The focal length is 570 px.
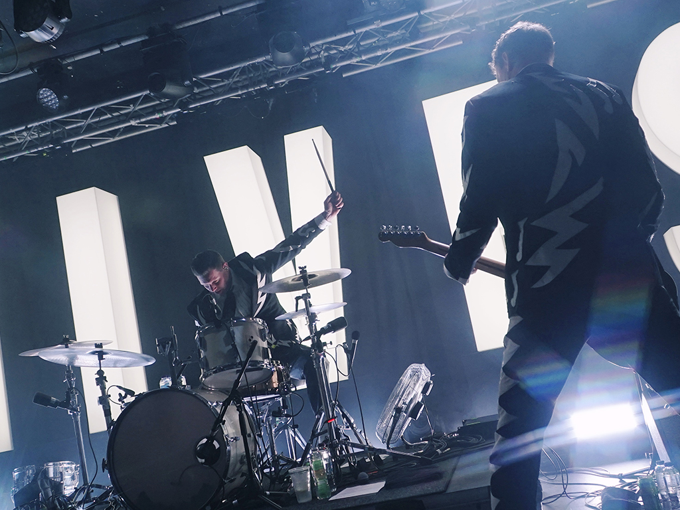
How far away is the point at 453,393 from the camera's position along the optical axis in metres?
5.46

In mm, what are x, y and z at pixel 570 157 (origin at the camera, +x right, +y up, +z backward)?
(699, 295, -1691)

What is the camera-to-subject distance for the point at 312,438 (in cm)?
381

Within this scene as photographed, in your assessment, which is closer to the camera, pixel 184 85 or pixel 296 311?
pixel 296 311

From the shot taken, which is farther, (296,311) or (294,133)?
(294,133)

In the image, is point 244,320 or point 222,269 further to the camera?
point 222,269

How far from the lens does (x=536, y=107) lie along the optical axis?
176 centimetres

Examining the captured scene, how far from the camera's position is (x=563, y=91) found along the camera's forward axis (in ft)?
5.83

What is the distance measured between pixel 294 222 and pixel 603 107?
14.6 feet

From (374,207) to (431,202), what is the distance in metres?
0.60

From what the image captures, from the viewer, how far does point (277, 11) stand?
5.36 m

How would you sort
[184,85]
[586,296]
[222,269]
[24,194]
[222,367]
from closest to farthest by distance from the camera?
[586,296], [222,367], [222,269], [184,85], [24,194]

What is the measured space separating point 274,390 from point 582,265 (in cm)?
272

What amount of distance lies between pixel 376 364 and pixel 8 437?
14.1 feet

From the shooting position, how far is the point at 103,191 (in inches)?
263

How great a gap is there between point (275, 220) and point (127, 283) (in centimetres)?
189

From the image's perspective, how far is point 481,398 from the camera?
5.41 meters

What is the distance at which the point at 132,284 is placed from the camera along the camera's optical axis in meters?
6.56

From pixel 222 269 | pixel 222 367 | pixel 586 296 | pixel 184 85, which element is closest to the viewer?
pixel 586 296

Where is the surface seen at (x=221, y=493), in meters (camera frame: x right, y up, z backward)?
(-0.71, -1.42, -3.40)

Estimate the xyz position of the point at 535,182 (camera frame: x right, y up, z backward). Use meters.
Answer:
(0.60, 0.22, -1.70)

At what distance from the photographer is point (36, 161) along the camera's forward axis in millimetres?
7003

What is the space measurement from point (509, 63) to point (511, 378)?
1.12 m
